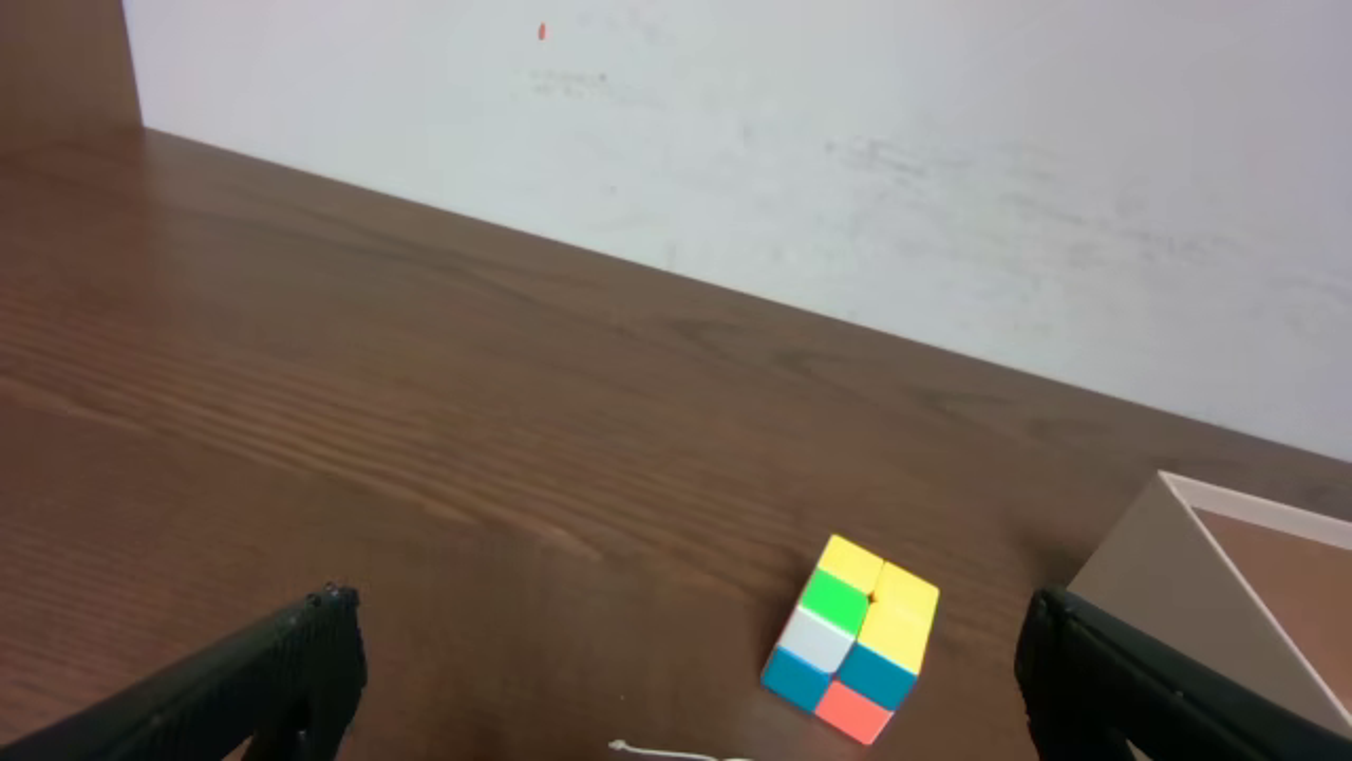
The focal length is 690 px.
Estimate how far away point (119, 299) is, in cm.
40.2
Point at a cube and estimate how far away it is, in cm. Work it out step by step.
Location: (841, 669)
Endpoints: (818, 715), (895, 567)
Size in pixels = sqrt((895 - 818)^2 + (715 - 567)^2) = 167 px
True size ≈ 6.7 cm
Distance from the camera = focal length * true size / size in pixels = 690 * 6.7 / 167 = 27.7 cm
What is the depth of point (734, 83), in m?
0.539
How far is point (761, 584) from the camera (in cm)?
33.3
